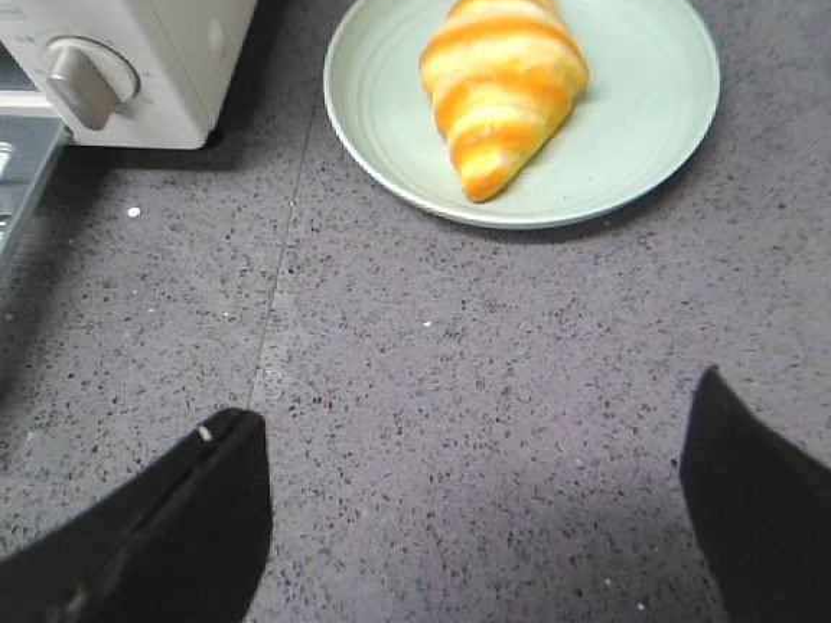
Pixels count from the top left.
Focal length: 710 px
* **the bread located at (x=505, y=71) forward separation from the fingertips along the gripper's pointing direction:** 243 mm
* **TCP lateral offset to the bread located at (x=505, y=71):** right 18 mm
* **the plate located at (x=642, y=114) approach depth from fingertips:** 270 mm
* **lateral correction for the plate located at (x=642, y=114):** right 90 mm
